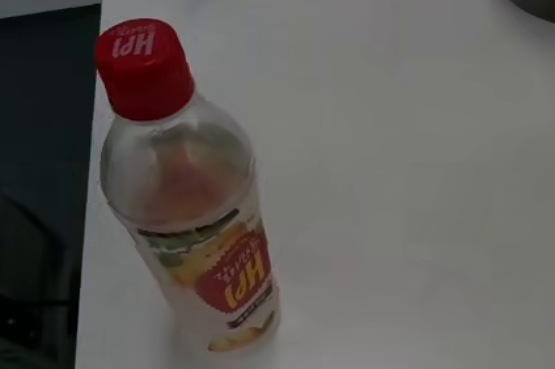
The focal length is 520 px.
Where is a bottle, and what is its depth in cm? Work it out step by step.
Position in the image: (185, 199)
Opposite edges: (122, 222), (249, 145)
Size in the image = √((249 − 122)² + (222 − 145)²) = 149 px
Real size ≈ 6.2 cm
Distance from the camera = focal length × real size / size in the image = 520 × 6.2 / 149 = 21.6 cm
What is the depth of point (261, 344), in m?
0.32
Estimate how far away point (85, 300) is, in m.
0.35
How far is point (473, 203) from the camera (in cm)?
38.7
